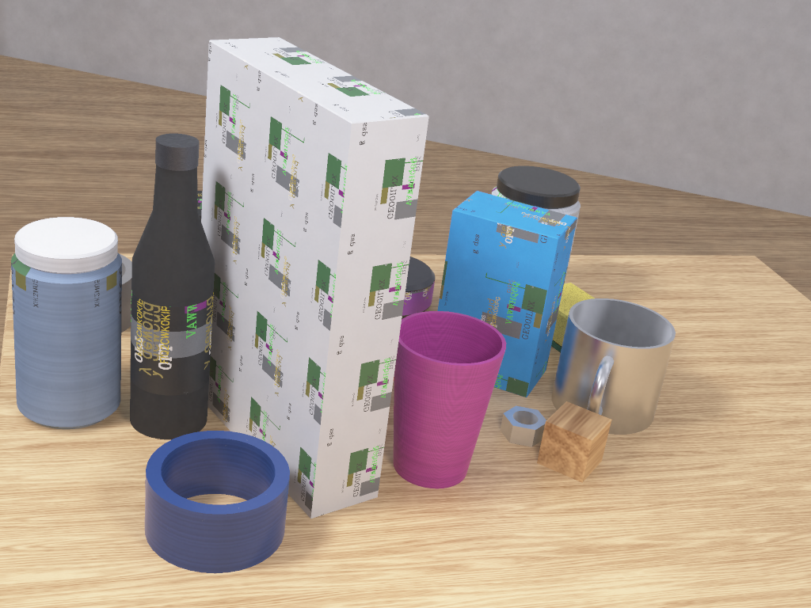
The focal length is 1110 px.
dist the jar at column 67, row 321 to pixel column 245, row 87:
8.5 inches.
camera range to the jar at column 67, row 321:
31.7 inches.
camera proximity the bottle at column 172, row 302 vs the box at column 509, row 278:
The bottle.
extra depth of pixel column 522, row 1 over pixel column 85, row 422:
101.2 inches.
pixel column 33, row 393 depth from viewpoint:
32.9 inches.
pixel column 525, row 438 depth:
35.7 inches.
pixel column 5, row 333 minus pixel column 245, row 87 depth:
8.3 inches.
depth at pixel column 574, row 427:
34.2 inches.
